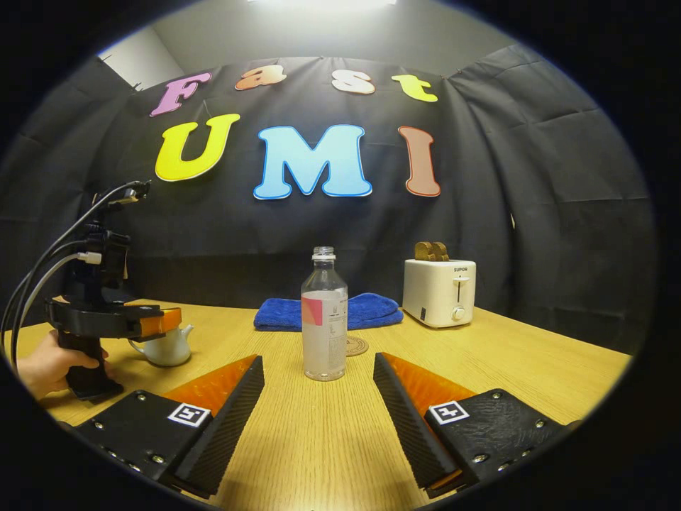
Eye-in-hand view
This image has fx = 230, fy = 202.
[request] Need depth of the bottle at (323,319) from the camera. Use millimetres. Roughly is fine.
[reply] approximately 247 mm
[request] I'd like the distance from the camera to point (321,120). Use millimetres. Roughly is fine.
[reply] approximately 669 mm
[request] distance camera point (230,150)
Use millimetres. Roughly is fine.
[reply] approximately 604 mm
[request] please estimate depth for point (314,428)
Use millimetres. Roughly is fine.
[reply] approximately 157 mm
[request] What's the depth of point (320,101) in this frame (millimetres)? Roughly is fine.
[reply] approximately 675 mm
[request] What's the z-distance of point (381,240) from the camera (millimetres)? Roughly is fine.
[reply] approximately 681 mm
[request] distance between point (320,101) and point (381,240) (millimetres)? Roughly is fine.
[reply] approximately 652 mm
